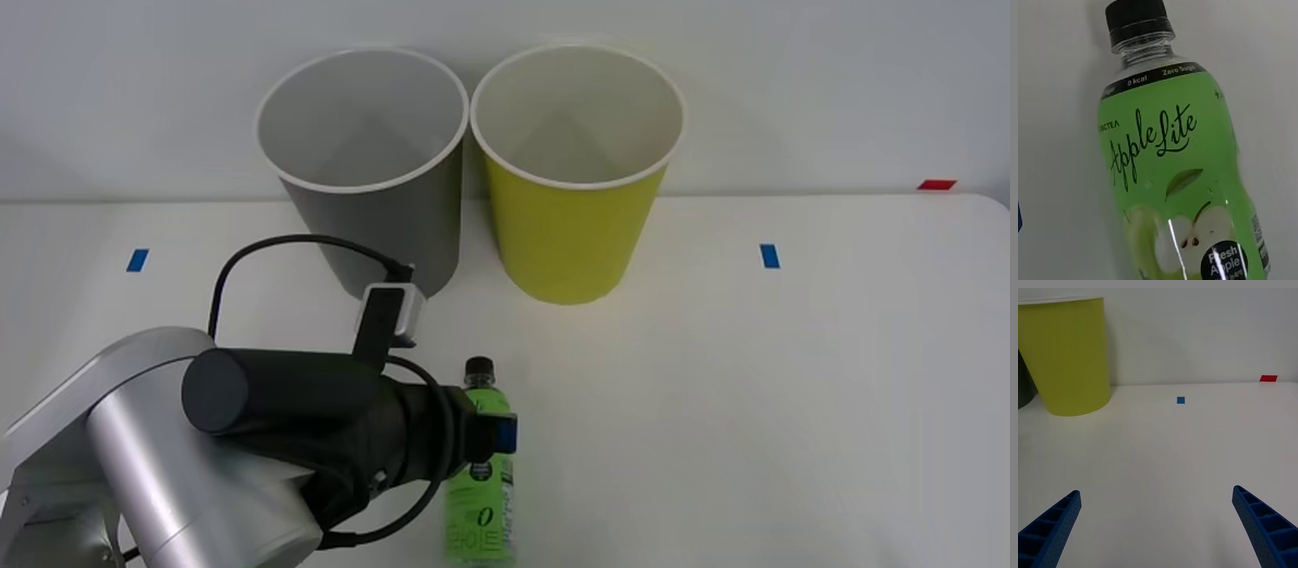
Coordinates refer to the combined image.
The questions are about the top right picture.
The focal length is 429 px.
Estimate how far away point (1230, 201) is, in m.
0.18
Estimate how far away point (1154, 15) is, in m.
0.21
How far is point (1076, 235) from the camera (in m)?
0.22
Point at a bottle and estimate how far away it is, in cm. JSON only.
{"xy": [1190, 212], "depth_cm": 17.7}
